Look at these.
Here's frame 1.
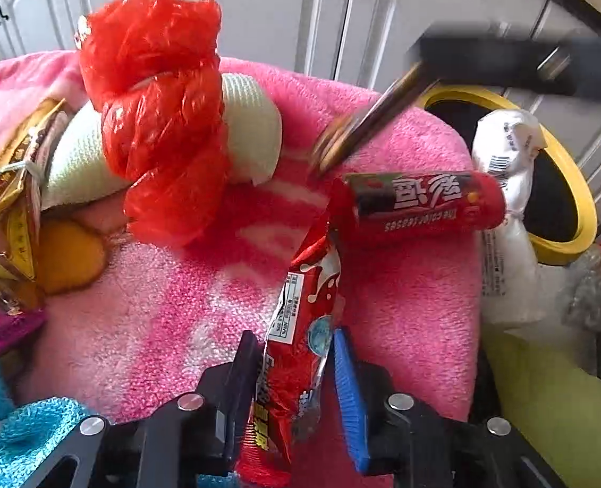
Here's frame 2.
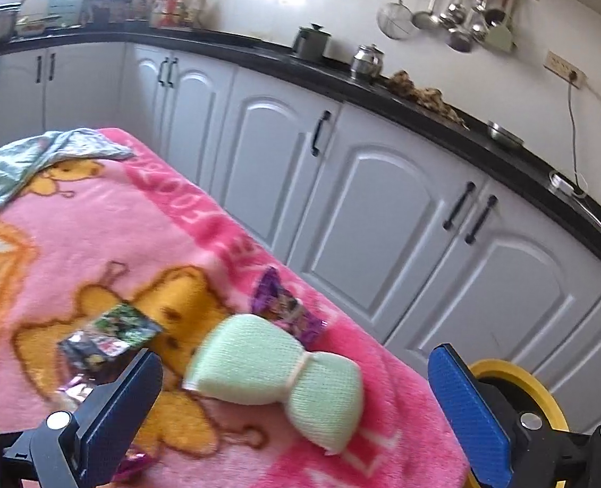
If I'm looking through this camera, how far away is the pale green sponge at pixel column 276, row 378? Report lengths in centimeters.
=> 22 centimeters
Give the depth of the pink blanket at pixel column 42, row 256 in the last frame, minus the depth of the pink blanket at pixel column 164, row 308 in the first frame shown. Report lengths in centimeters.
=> 14 centimeters
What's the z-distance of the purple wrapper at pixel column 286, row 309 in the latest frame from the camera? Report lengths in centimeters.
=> 28 centimeters
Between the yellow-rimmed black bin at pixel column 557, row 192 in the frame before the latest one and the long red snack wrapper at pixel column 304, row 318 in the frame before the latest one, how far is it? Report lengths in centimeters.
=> 44 centimeters
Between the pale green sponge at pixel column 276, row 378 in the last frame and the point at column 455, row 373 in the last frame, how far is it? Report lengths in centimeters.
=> 15 centimeters
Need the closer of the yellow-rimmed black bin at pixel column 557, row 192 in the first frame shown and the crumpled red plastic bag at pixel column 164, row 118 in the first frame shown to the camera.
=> The crumpled red plastic bag
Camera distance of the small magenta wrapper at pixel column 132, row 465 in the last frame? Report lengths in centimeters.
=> 15 centimeters
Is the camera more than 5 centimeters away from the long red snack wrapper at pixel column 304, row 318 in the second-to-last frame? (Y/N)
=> Y
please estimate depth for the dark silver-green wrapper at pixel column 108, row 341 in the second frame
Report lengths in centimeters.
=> 21 centimeters
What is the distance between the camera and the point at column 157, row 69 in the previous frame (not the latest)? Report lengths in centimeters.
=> 10 centimeters
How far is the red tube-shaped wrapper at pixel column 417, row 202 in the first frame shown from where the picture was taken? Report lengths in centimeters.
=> 14 centimeters
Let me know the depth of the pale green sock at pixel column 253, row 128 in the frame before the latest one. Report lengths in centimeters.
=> 15 centimeters
